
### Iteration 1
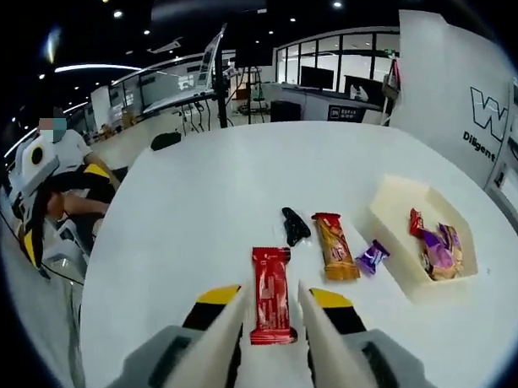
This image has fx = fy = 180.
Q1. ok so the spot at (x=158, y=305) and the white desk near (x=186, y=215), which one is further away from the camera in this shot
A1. The white desk near (x=186, y=215), it's more distant.

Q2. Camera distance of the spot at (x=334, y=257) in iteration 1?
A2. Looks like 14.9 cm.

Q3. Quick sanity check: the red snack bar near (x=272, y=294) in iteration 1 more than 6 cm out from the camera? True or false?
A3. True.


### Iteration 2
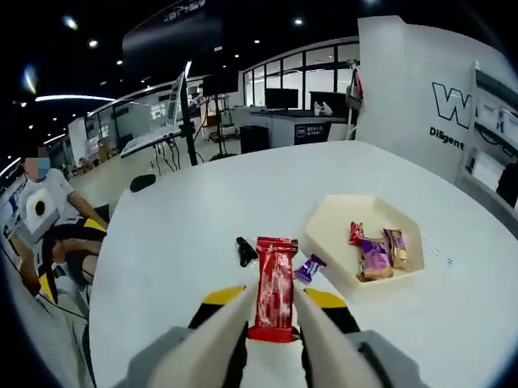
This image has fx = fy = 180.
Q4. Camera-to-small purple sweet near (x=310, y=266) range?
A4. Somewhere near 21.3 cm.

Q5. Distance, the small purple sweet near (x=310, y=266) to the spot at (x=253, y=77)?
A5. It comes to 650.8 cm.

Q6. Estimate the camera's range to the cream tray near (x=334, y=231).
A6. About 26.9 cm.


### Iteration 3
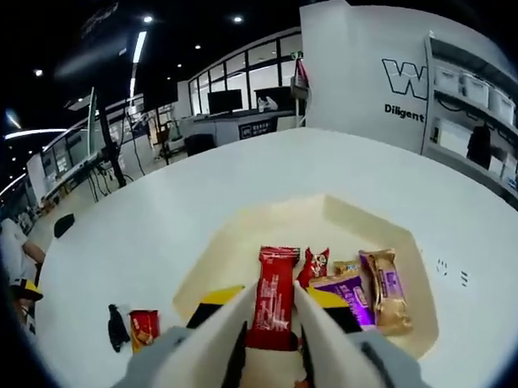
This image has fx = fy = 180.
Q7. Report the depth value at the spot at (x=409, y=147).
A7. Close to 157.1 cm.

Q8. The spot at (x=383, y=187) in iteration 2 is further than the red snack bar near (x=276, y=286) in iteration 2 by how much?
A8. Roughly 29.4 cm.

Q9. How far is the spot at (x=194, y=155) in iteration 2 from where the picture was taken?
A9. Roughly 85.6 cm.

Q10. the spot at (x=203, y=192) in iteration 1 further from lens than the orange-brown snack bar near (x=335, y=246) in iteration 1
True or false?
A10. True.

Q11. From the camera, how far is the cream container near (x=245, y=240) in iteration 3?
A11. Maybe 17.8 cm.

